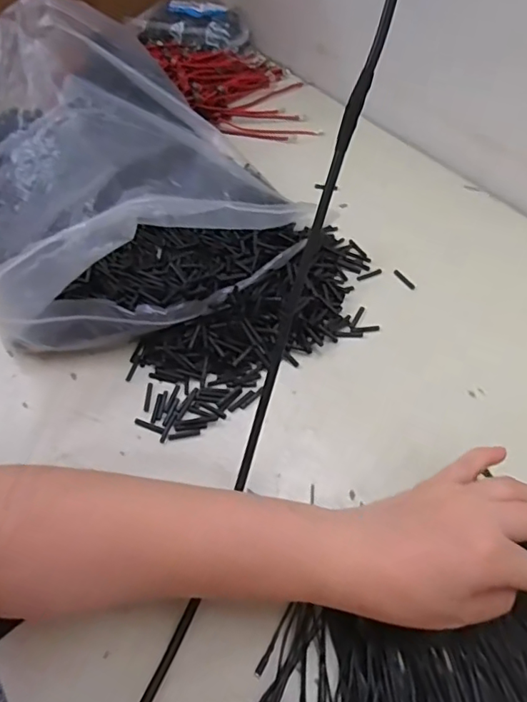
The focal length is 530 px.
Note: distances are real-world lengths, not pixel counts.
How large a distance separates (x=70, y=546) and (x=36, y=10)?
516mm

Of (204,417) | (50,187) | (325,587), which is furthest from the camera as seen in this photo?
(50,187)

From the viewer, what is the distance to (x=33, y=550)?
27.9cm

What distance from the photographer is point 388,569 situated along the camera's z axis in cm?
31.0

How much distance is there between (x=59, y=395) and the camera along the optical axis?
44.2 centimetres

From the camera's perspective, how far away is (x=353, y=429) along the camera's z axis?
0.43m

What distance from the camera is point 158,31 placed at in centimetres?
69.0

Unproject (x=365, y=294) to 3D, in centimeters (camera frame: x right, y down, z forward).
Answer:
(9.4, -5.3, 49.7)

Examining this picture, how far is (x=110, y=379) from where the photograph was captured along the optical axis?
45.1 cm

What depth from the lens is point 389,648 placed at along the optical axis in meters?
0.34

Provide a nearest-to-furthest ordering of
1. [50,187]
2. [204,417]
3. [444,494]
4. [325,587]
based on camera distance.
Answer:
[325,587], [444,494], [204,417], [50,187]

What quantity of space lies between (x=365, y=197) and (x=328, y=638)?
413 mm

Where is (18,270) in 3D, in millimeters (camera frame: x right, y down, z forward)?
(-188, -62, 399)

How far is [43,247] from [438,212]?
1.289 ft

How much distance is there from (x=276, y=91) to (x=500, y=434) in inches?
19.18

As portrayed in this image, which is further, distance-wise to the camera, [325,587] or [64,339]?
[64,339]

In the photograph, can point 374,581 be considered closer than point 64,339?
Yes

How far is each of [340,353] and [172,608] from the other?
9.19 inches

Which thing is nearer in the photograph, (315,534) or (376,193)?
(315,534)

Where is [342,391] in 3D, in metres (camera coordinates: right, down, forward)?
(0.065, 0.032, 0.450)

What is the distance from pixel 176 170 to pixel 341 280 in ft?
0.62

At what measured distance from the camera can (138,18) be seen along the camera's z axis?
69.6 cm

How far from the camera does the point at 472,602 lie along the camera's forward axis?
309mm
